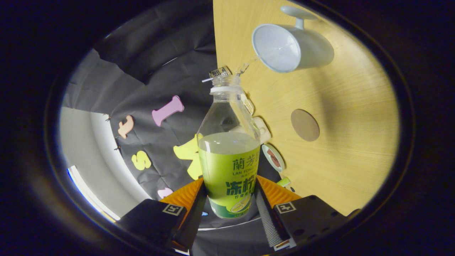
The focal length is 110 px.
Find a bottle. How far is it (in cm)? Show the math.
Position in the image: (228, 146)
Edge pixels: (198, 146), (259, 146)
Size in pixels = 259 - 198 = 61 px
Physical size ~ 5.1 cm
Distance from the camera = focal length * physical size / size in pixels = 110 * 5.1 / 61 = 9.2 cm
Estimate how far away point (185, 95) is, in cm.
76.5
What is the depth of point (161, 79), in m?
0.740
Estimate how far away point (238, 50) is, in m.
0.352
